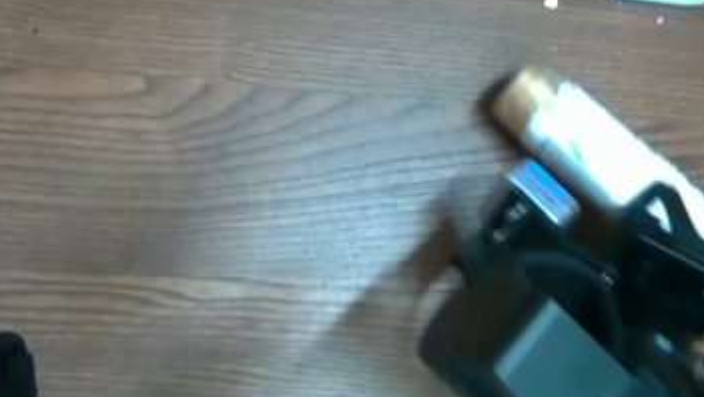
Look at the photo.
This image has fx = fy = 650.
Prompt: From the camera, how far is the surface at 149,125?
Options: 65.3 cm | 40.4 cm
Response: 40.4 cm

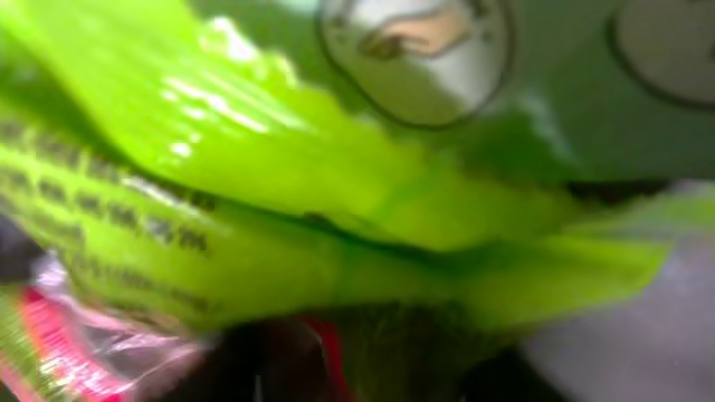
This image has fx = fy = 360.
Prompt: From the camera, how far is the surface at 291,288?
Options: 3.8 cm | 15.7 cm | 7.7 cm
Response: 7.7 cm

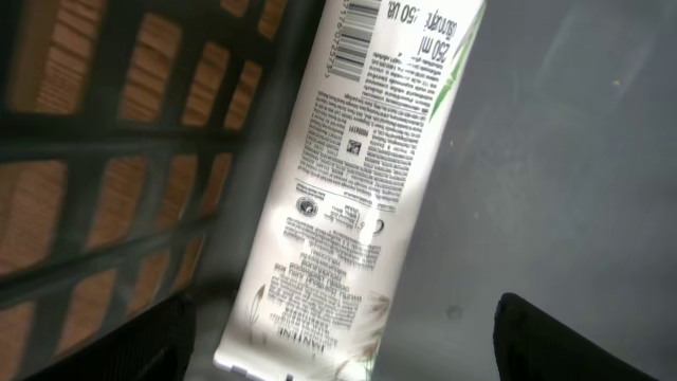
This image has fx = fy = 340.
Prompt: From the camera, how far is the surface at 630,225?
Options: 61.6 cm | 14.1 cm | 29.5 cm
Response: 14.1 cm

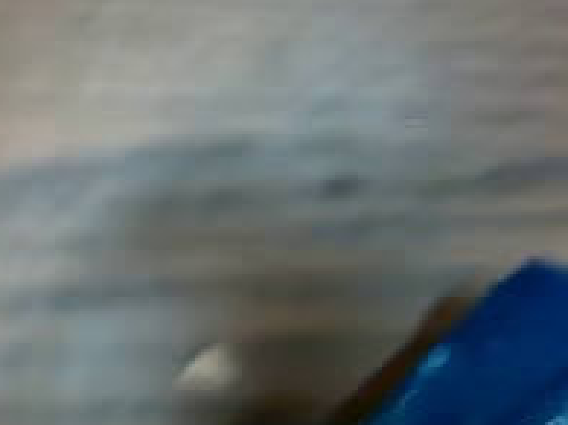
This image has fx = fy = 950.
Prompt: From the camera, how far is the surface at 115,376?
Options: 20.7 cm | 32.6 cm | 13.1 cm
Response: 13.1 cm

